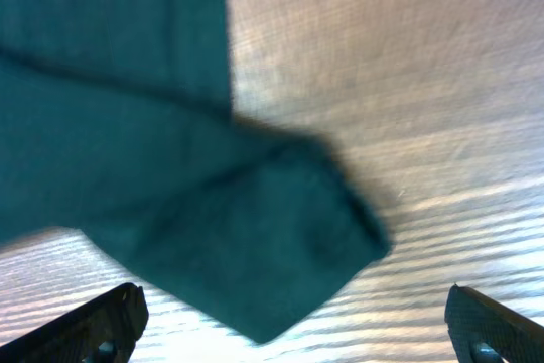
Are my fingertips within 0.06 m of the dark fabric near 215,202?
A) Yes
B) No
B) No
